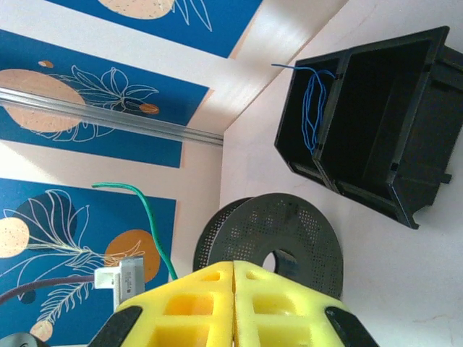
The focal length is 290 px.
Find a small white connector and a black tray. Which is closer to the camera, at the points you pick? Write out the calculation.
Small white connector: at (119, 278), depth ≈ 28.1 cm
Black tray: at (391, 108), depth ≈ 36.1 cm
Comparison: 28.1 < 36.1
Answer: small white connector
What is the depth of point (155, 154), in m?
0.95
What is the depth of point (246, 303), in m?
0.07
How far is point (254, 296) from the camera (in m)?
0.07
